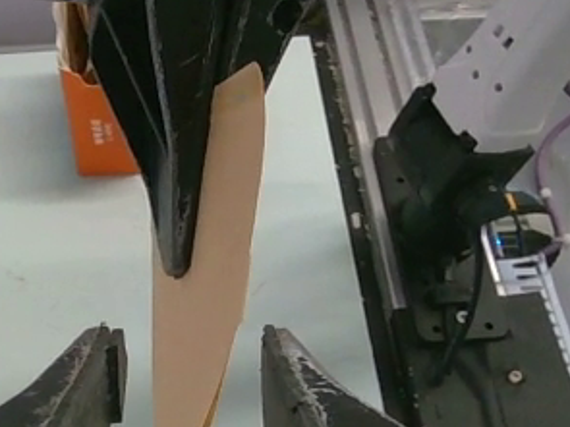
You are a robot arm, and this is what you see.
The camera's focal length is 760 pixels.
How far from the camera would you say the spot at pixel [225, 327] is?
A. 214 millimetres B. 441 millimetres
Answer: A
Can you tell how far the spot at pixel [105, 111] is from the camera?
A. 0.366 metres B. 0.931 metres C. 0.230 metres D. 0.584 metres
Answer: D
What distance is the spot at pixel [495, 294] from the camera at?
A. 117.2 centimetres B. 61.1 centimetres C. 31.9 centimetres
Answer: B
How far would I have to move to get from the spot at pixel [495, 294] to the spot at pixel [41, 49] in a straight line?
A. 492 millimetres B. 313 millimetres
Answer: A
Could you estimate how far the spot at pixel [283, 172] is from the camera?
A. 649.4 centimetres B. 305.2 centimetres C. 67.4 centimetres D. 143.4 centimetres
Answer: C
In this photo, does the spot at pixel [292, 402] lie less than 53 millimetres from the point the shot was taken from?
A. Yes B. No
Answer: B
